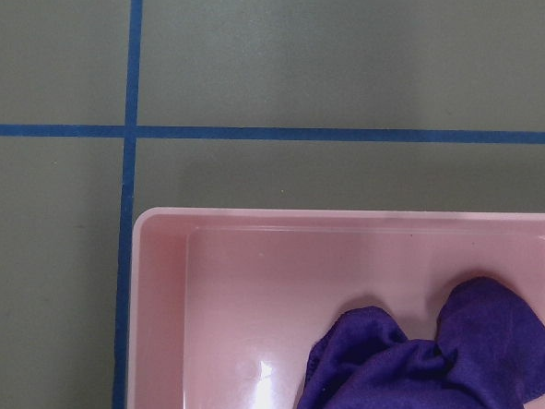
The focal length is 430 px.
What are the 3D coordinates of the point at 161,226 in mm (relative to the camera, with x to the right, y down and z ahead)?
(-70, 14, 269)

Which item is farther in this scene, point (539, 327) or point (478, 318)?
point (539, 327)

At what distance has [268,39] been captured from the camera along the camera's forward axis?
1.163 feet

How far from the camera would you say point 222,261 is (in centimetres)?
34.0

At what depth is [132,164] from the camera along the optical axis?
1.145 feet

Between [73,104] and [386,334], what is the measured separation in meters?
0.309

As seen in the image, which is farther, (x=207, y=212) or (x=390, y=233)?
(x=390, y=233)

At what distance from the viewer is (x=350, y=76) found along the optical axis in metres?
0.352

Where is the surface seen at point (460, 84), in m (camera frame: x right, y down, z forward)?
(0.154, -0.098, 0.351)

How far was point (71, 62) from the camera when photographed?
0.355m

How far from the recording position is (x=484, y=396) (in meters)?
0.263

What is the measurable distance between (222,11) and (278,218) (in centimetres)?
20.7

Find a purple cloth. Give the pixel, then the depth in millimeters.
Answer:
[430,370], 295 millimeters

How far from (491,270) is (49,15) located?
0.421 m

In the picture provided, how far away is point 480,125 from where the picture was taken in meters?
0.349

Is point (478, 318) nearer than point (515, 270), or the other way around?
point (478, 318)

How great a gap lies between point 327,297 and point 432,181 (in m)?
0.126

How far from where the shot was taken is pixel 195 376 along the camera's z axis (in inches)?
13.16

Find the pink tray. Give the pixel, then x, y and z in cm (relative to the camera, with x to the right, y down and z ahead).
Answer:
(245, 287), at (-2.1, 6.6, 33.8)
